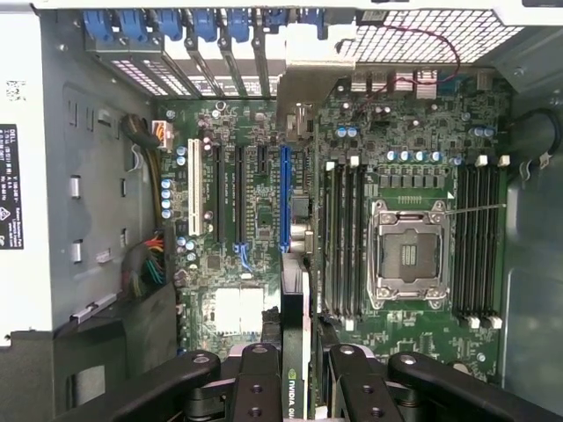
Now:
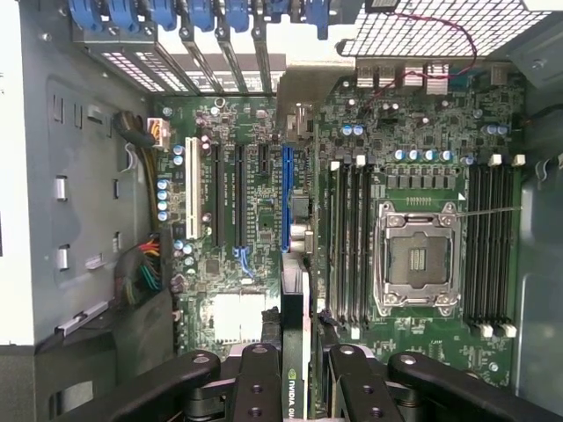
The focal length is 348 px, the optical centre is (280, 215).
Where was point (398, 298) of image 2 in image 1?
[391, 292]
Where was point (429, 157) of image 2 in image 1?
[420, 158]
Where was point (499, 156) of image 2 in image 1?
[485, 156]
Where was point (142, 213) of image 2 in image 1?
[147, 210]
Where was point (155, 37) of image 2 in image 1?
[162, 46]
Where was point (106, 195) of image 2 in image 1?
[114, 193]
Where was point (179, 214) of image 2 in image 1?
[182, 212]
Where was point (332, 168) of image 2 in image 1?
[328, 168]
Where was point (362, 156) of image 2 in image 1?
[356, 157]
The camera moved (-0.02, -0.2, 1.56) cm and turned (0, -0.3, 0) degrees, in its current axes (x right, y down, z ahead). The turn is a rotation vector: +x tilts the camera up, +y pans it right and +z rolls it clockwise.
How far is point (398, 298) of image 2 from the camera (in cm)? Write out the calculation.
Same point in image 1: (391, 292)
Lens distortion: small
Without the rotation = (391, 292) rotated by (0, 0.3, 0) degrees = (393, 292)
Disparity in y = 292 - 298 = -6 px, too small to triangulate
Estimated depth ≈ 30.8 cm
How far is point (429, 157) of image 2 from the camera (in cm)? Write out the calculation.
Same point in image 1: (420, 158)
Lens distortion: small
Without the rotation = (420, 158) rotated by (0, 0.3, 0) degrees = (422, 158)
Disparity in x = 422 - 429 = -7 px, too small to triangulate
Estimated depth ≈ 29.6 cm
